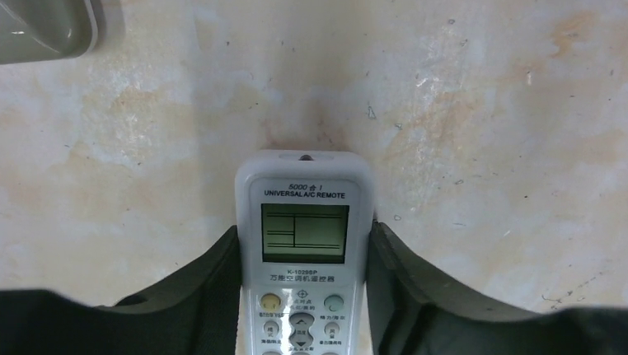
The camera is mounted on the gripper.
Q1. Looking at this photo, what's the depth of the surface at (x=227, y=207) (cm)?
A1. 14.8

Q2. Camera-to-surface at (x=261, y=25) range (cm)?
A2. 12.2

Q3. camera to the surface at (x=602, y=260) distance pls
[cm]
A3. 16.3

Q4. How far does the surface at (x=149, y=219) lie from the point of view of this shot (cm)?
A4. 15.0

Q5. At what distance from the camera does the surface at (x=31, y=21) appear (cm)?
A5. 10.1

